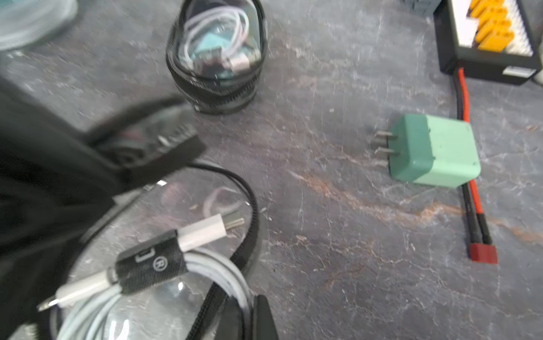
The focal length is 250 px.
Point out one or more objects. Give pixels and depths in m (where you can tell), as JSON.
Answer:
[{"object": "closed pouch", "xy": [218, 46], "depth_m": 0.190}, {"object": "grey-white cable coil", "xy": [81, 333]}]

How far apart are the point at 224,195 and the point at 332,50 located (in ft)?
0.543

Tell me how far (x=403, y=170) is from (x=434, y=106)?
0.268 ft

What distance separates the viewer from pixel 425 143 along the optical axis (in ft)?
0.600

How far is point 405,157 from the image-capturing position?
185mm

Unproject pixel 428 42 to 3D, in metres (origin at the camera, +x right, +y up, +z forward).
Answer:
(0.146, 0.112, 0.262)

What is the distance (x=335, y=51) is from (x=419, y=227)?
159 millimetres

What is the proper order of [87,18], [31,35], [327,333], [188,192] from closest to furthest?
[327,333]
[188,192]
[31,35]
[87,18]

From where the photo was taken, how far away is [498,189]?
0.205m

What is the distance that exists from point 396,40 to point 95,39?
290 millimetres

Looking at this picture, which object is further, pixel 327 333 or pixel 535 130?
pixel 535 130

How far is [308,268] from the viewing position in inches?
6.60

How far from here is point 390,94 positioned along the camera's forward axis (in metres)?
0.233

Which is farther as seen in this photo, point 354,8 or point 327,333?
point 354,8

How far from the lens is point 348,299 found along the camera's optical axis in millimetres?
163

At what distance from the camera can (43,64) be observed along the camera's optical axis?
211 mm

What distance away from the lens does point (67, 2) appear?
0.228 m

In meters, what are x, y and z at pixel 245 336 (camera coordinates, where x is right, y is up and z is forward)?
(-0.009, -0.051, 0.081)
